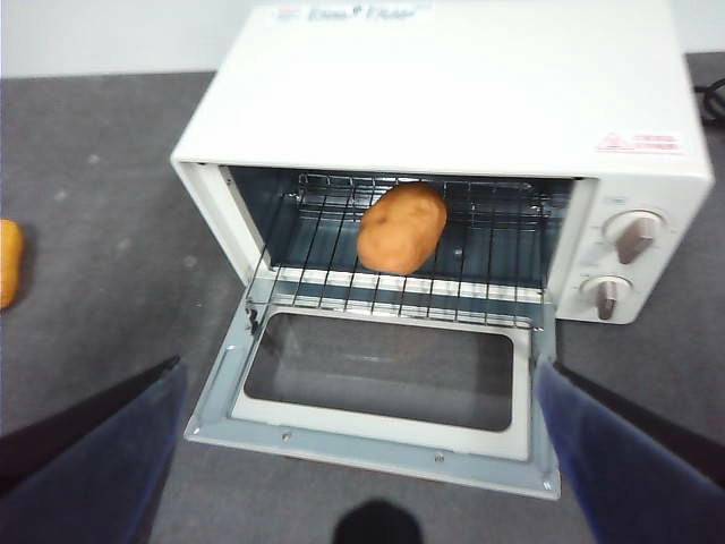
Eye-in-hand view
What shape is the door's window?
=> It is roughly rectangular.
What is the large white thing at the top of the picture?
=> It is a toaster oven with its door open.
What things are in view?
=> Toaster oven, brown lumpy object, orange object, dark surface, gripper
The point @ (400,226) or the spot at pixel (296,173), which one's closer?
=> the point @ (400,226)
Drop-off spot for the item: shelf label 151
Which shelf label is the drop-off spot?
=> Shelf label 151
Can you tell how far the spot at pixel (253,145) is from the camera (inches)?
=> approx. 14.5 inches
